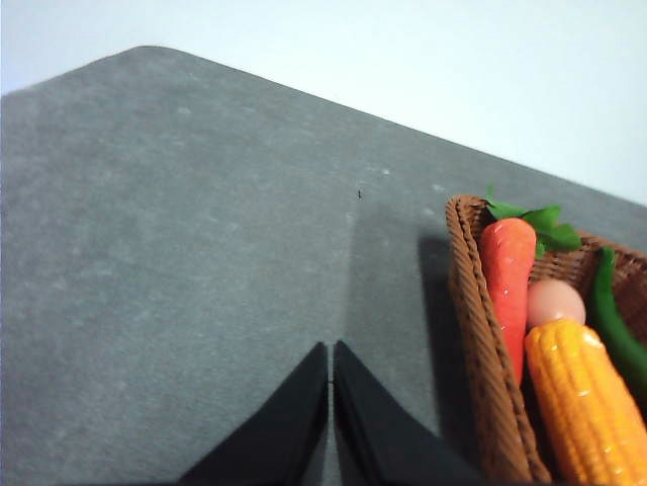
For the ball versus the basket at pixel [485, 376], the item nearer the tool tip is the basket.
Relative to the end effector, the carrot falls on the right.
The gripper's remaining advance to be level with the corn is 89 mm.
Only counting the approach direction, the green pod is forward of the fingertip plane by 202 mm.
Relative to where the gripper currently aims, the corn lies 131 mm to the right and 92 mm down.
In camera coordinates, the carrot has a depth of 319 mm.
